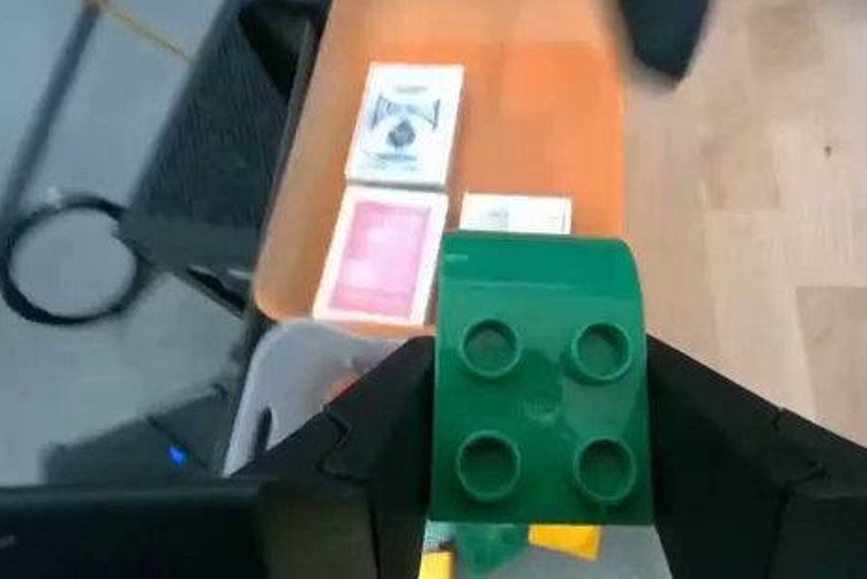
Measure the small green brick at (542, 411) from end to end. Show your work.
True span ≈ 4.3 cm
Edge pixels: (541, 521), (545, 236)
Span in the image = √((545 − 541)² + (521 − 236)²) = 285 px
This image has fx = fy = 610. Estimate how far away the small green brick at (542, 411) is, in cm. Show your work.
Distance from the camera = focal length × true span / span in the image = 610 × 4.3 / 285 = 9.2 cm
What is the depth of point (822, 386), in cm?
32.4
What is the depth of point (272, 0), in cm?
43.7
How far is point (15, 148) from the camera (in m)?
1.578
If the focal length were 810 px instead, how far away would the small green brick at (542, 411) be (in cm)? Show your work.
Distance from the camera = focal length × true span / span in the image = 810 × 4.3 / 285 = 12.2 cm
